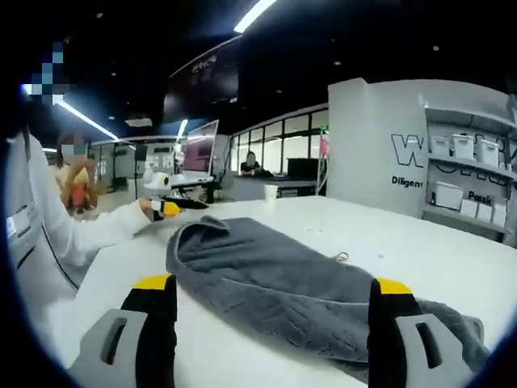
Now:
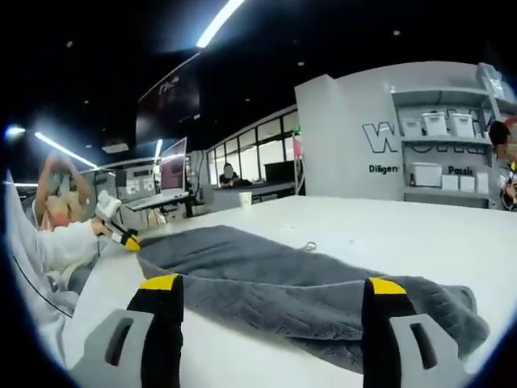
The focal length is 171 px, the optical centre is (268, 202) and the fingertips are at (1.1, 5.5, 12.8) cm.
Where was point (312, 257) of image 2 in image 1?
[345, 269]
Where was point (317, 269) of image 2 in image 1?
[350, 283]
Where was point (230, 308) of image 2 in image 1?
[269, 320]
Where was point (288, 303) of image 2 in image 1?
[328, 320]
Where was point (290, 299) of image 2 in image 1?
[330, 315]
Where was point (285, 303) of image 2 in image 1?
[325, 319]
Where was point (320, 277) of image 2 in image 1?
[354, 293]
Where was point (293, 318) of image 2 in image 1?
[331, 336]
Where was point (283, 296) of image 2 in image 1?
[324, 311]
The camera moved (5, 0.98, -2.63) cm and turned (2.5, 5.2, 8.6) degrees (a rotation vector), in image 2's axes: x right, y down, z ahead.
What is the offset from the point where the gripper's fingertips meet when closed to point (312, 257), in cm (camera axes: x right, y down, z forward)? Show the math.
Same point in image 1: (345, 269)
Lens distortion: too large to triangulate
Depth by eye ≈ 31.4 cm
Right of the camera ≈ 8.6 cm
Down from the camera ≈ 10.8 cm
From the fingertips = (right, down, depth) - fingertips = (8.6, 10.8, 31.4) - (1.1, 5.5, 12.8) = (7.5, 5.3, 18.6) cm
Between the fingers? no
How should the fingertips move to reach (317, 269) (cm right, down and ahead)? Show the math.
Same point in image 1: (350, 283)
Lens distortion: too large to triangulate
Depth by eye ≈ 26.6 cm
Right of the camera ≈ 8.3 cm
Down from the camera ≈ 11.4 cm
From the fingertips = (right, down, depth) - fingertips = (8.3, 11.4, 26.6) - (1.1, 5.5, 12.8) = (7.2, 5.9, 13.8) cm
Between the fingers? no
